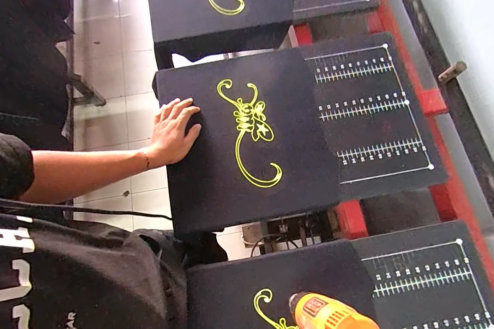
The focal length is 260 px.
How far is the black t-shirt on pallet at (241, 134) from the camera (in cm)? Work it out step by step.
Edge pixels: (169, 194), (338, 162)
Real span ≈ 39.8 cm
Span in pixels = √((338 - 169)² + (194 - 162)²) = 172 px
Depth = focal length × real span / span in pixels = 260 × 39.8 / 172 = 60.2 cm
